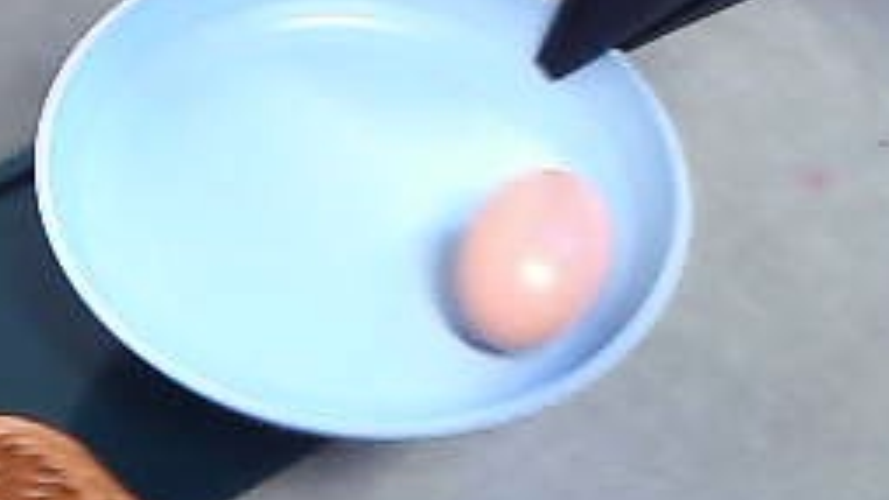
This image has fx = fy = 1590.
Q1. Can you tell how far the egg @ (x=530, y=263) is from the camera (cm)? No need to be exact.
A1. Its depth is about 53 cm.

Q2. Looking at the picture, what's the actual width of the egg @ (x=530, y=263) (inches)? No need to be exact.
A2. It measures about 3 in.

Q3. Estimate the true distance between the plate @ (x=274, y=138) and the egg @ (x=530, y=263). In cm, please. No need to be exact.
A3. About 12 cm, straight-line.

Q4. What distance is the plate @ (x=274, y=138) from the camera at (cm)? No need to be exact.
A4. The plate @ (x=274, y=138) sits about 59 cm away.

